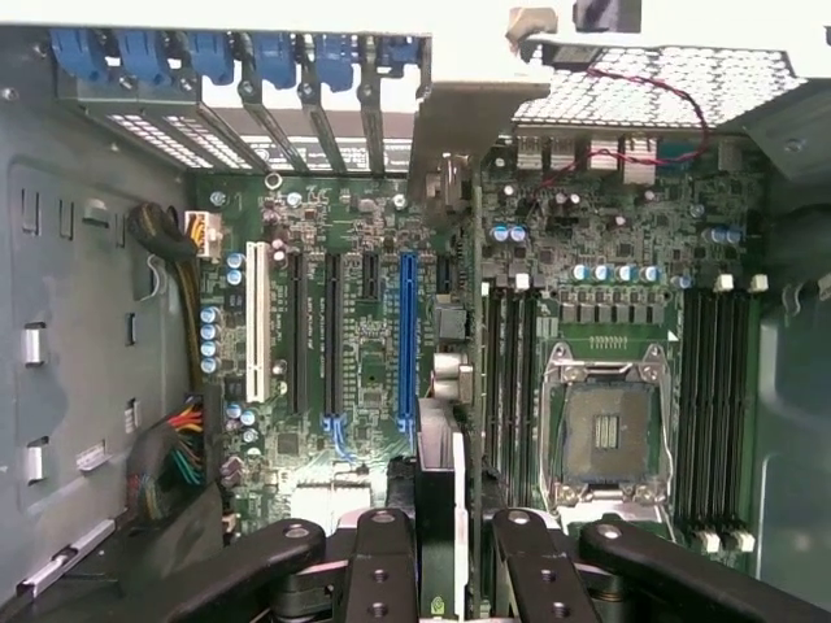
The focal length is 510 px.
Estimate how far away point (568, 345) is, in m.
0.292
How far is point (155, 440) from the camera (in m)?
0.228
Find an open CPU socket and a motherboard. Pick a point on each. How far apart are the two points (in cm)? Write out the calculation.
Open CPU socket: at (603, 435), depth ≈ 29.5 cm
Motherboard: at (610, 261), depth ≈ 29.1 cm
Difference across the image ≈ 10.0 cm
Depth difference = 29.5 − 29.1 = 0.4 cm
Distance = √(difference across the image² + depth difference²) = √(10.0² + 0.4²) = 10.0 cm
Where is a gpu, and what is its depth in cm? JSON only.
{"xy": [440, 492], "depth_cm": 11.7}
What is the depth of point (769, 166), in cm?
29.0
